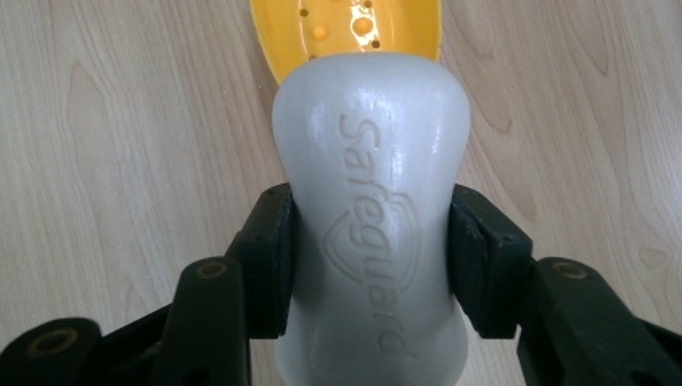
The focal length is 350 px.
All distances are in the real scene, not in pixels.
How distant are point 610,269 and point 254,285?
0.205 meters

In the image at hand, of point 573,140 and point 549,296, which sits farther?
point 573,140

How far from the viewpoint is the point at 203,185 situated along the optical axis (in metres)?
0.192

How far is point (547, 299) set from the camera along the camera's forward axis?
6.2 cm

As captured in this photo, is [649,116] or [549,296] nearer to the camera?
[549,296]

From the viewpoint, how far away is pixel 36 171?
0.192 metres

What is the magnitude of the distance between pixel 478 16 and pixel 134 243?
230 mm

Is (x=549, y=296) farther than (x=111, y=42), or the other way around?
(x=111, y=42)

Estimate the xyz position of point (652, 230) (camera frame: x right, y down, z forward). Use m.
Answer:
(0.172, 0.021, 0.191)

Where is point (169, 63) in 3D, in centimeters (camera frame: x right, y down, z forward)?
(-9.6, -7.3, 19.6)

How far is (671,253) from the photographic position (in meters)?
0.190

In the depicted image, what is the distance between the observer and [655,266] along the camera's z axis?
190mm

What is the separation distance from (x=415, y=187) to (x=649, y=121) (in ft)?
0.645

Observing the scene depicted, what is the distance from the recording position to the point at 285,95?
0.082 meters

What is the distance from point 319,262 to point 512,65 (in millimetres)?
176

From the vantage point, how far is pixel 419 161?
80 mm

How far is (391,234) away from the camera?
7.9 cm

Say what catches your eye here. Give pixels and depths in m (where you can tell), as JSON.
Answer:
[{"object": "yellow dish", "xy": [346, 28]}, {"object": "soap bar", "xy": [370, 234], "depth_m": 0.079}]
